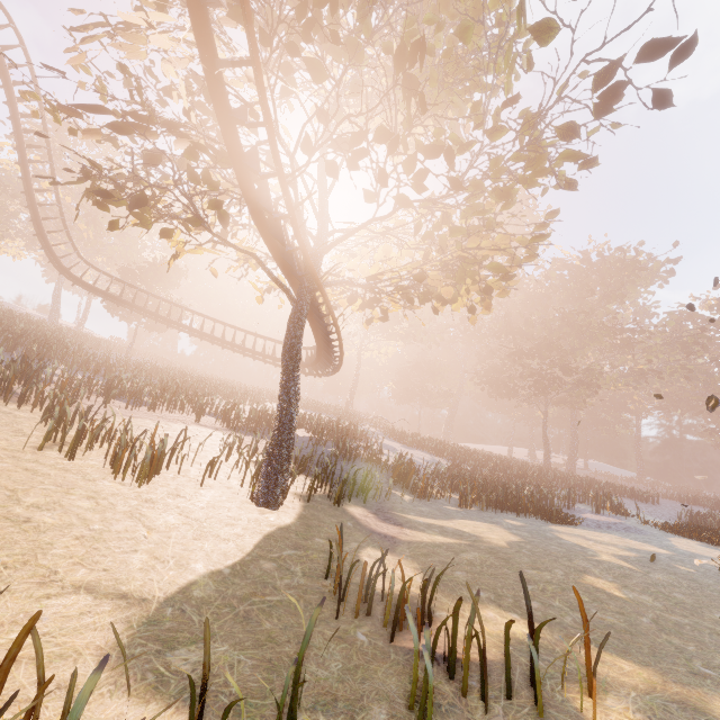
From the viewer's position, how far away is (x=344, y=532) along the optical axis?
916cm

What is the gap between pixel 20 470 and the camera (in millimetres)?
7625

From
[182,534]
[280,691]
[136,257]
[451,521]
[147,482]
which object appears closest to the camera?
[280,691]

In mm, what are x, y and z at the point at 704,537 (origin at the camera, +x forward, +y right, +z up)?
(16109, 15430, -7929)

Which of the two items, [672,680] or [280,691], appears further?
[672,680]

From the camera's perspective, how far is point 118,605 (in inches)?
181

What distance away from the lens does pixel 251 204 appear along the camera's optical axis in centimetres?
903

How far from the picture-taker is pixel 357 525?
9.89 metres

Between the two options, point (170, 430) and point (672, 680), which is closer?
point (672, 680)

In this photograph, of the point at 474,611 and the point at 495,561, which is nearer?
the point at 474,611

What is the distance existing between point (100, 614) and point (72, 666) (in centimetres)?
89

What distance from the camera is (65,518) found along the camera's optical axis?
20.9 ft

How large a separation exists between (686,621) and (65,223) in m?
35.3

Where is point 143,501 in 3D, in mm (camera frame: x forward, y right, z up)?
(7840, -4716, -3075)

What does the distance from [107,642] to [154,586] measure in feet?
4.08

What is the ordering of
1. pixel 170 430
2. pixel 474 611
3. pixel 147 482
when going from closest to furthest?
pixel 474 611 → pixel 147 482 → pixel 170 430

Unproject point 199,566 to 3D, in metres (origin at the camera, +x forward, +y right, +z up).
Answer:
(5.98, -2.66, -3.43)

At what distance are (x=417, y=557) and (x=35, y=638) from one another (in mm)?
7492

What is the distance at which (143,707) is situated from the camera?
3.23 m

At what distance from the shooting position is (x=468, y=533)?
1133cm

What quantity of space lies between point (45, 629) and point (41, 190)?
30.3 meters

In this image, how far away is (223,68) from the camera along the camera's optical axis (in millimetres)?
6832

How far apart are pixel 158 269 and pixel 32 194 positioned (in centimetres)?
1442
